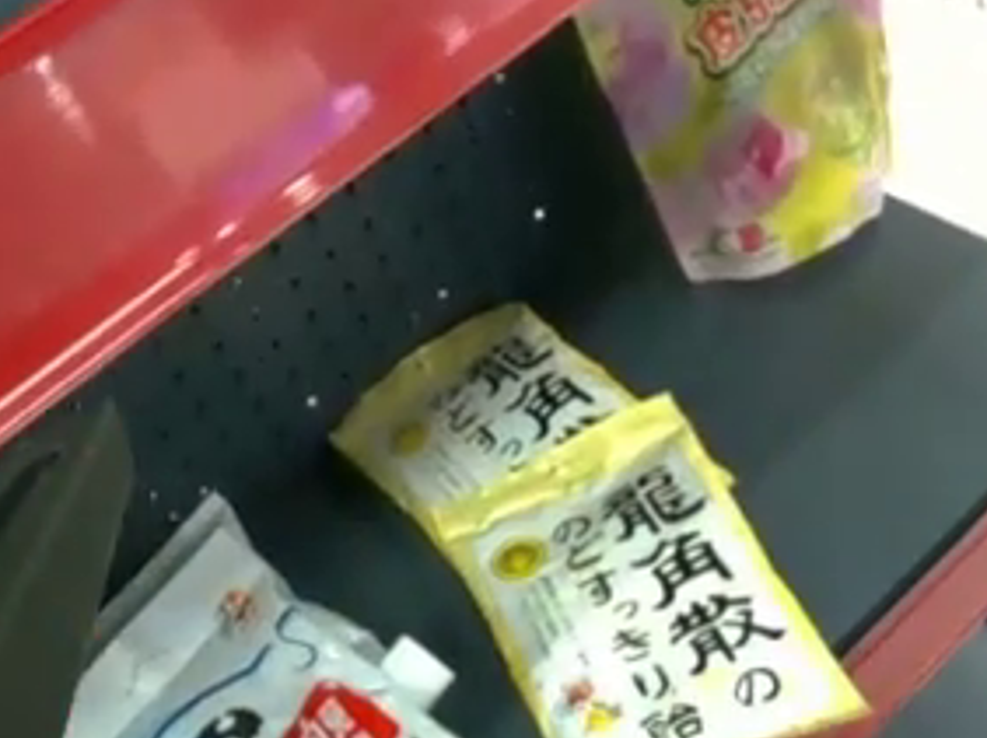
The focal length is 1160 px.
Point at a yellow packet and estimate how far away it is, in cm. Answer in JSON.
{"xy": [677, 669], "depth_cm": 49.8}
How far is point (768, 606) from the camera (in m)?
0.503
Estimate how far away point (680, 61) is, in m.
0.568
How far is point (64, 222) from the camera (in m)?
0.150
